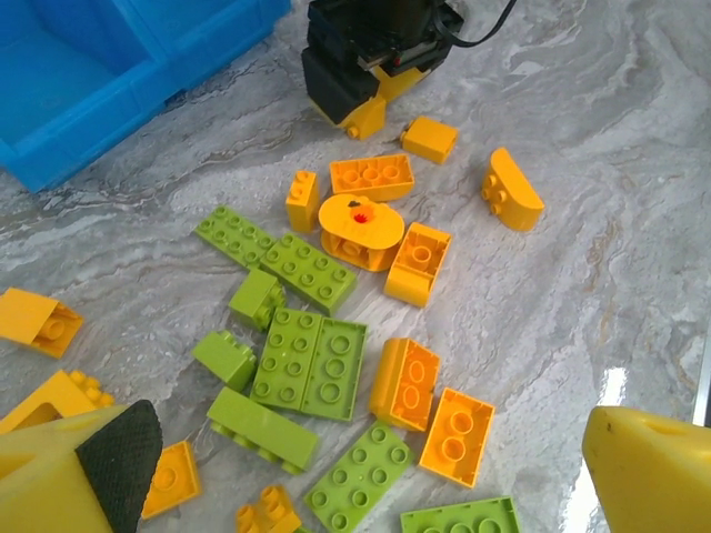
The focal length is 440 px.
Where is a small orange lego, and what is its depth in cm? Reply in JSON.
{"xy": [36, 321], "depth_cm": 27.6}
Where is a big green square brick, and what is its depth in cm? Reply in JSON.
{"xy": [256, 302], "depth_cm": 28.3}
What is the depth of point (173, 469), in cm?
25.1
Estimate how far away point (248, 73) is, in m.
0.44
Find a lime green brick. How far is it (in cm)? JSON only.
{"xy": [248, 422], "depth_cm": 24.6}
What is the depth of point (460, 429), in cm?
25.8
